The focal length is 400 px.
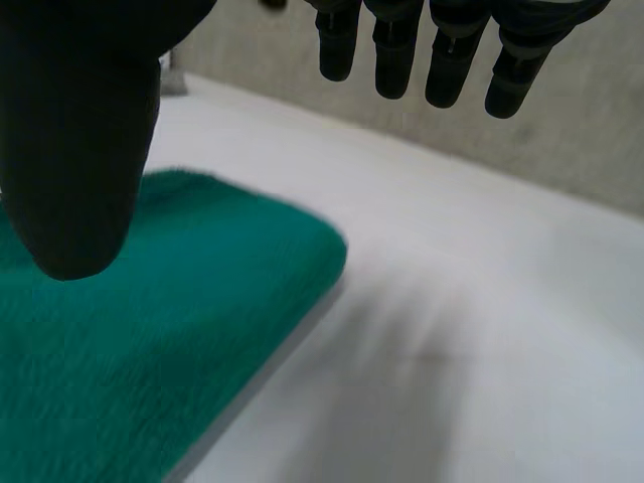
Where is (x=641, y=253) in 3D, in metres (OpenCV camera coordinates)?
(0.372, 0.017, 0.452)

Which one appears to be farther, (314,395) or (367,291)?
(367,291)

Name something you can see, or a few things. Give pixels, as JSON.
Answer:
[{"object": "green cloth", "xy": [141, 343]}]

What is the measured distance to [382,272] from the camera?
31.0 cm

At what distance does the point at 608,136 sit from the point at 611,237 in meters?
0.181

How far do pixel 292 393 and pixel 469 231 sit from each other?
0.919ft

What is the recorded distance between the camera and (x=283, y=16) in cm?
75.8

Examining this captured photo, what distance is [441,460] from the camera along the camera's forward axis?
0.181 meters

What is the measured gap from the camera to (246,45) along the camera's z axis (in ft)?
2.701

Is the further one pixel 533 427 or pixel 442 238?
pixel 442 238

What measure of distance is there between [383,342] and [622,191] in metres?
0.545

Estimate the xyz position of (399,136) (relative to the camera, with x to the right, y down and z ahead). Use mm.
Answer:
(149, -186, 723)

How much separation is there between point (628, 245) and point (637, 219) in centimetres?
14.6

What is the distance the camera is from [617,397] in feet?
0.776

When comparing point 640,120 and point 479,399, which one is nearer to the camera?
point 479,399

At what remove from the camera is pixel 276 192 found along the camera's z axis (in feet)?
1.309

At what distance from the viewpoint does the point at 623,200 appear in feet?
1.909

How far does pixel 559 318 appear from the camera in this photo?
0.298 meters
